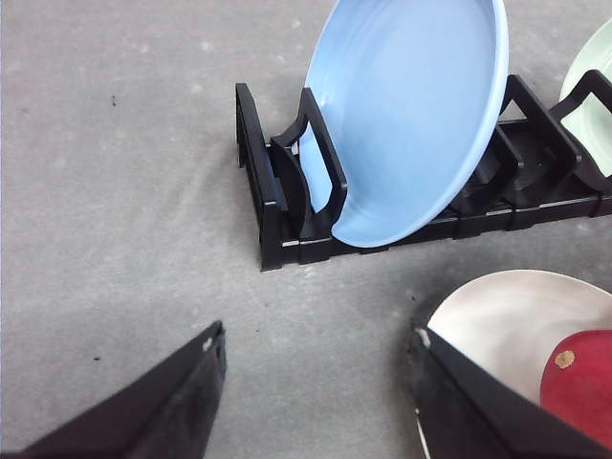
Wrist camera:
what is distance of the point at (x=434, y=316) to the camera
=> around 29.6 centimeters
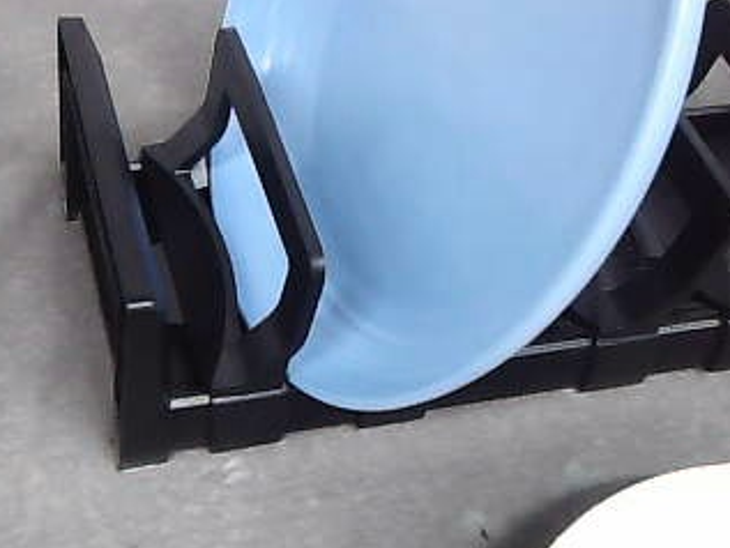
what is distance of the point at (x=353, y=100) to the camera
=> around 35.6 centimeters
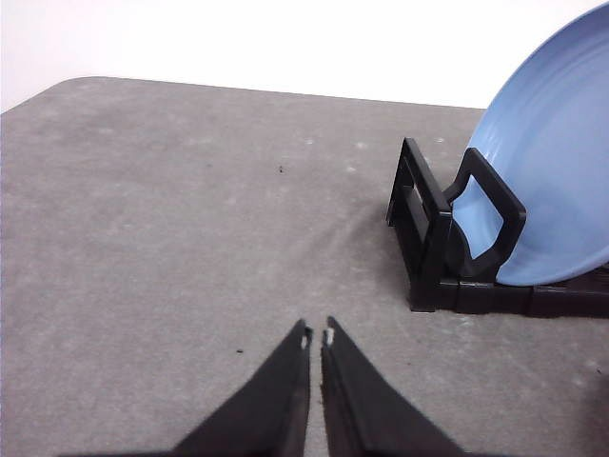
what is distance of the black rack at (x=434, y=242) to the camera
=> around 27.1 centimeters
